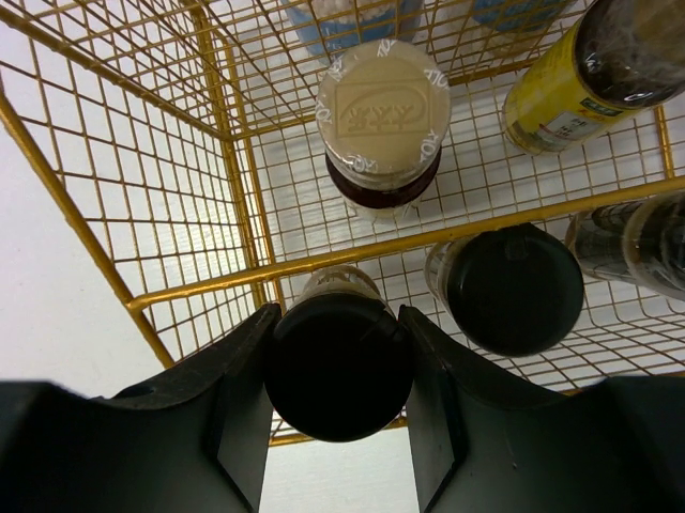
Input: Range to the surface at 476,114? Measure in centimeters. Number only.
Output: 25
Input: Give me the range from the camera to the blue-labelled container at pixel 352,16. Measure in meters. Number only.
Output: 0.15
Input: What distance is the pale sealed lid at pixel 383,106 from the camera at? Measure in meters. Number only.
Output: 0.09
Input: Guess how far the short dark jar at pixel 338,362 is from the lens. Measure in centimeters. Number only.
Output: 11
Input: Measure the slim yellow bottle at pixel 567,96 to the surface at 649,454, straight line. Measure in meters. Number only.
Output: 0.14
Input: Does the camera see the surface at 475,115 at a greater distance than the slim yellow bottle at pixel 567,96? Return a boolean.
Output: True
